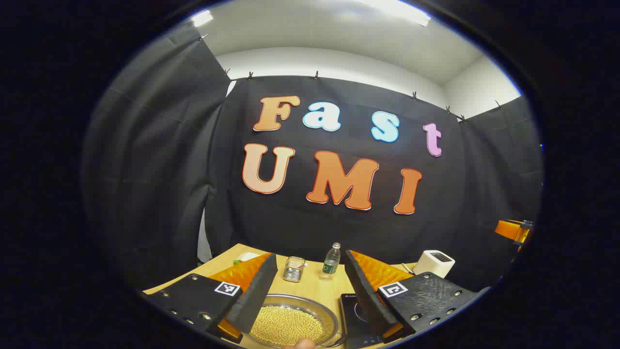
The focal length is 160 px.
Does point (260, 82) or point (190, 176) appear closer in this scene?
point (190, 176)

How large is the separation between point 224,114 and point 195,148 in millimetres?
336

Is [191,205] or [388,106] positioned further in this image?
[388,106]

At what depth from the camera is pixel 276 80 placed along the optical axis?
34.32 inches

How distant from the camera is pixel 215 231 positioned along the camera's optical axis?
0.824 metres

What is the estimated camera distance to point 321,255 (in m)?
0.827

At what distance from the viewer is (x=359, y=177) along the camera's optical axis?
2.709 feet

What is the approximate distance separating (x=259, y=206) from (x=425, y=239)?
40.71 inches

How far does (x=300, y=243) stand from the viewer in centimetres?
84.1

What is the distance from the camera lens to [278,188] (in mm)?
850

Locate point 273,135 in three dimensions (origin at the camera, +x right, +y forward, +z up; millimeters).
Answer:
(-207, 858, 281)

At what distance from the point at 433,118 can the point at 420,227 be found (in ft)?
2.733

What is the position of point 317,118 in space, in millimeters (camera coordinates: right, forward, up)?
(45, 849, 400)

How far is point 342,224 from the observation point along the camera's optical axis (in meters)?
0.826

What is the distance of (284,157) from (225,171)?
396 millimetres

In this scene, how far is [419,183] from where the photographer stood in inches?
29.67

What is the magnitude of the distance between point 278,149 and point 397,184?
28.65 inches

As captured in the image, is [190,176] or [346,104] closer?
[190,176]

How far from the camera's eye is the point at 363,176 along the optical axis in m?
0.824

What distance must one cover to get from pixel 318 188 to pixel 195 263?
3.298 feet

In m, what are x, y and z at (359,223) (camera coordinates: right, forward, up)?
(0.287, 0.818, -0.293)
